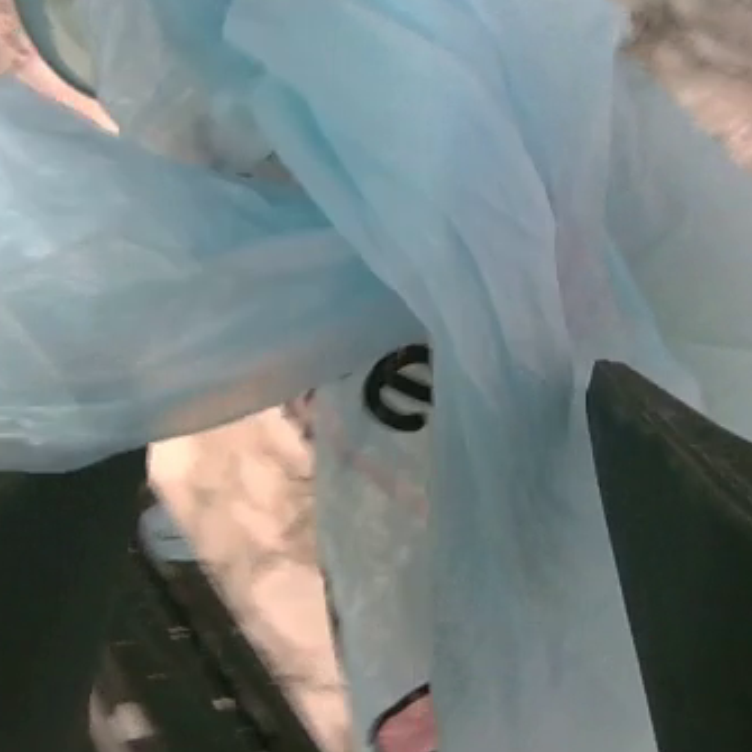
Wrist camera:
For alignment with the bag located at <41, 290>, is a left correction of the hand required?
yes
